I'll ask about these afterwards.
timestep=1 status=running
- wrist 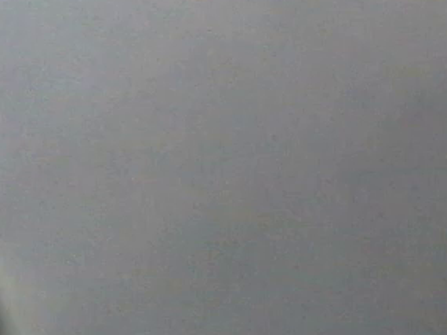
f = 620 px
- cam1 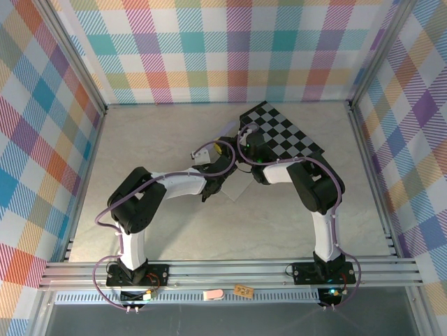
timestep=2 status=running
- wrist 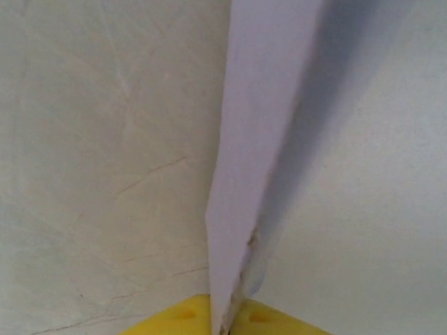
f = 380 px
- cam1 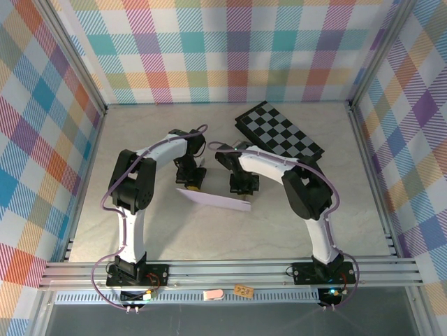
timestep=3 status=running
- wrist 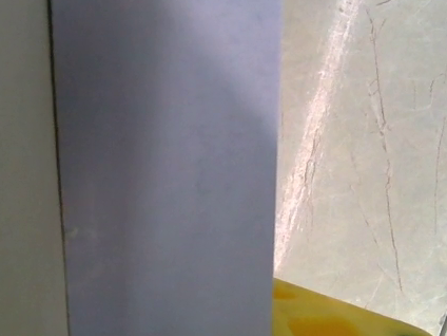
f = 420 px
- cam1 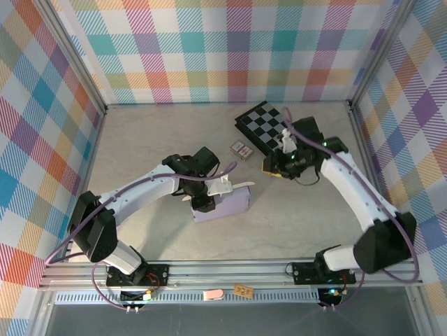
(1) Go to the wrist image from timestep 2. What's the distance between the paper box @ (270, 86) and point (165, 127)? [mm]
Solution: approximately 24 mm
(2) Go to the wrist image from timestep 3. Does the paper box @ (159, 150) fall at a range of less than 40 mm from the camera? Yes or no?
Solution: no
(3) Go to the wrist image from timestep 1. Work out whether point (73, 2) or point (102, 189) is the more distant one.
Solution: point (73, 2)
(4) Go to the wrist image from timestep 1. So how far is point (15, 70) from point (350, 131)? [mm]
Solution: approximately 105 mm
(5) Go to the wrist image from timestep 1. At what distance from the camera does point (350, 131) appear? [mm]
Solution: approximately 148 mm
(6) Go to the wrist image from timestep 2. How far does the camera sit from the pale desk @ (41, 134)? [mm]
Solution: approximately 70 mm
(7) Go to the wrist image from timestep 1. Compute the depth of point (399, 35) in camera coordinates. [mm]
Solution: approximately 165 mm
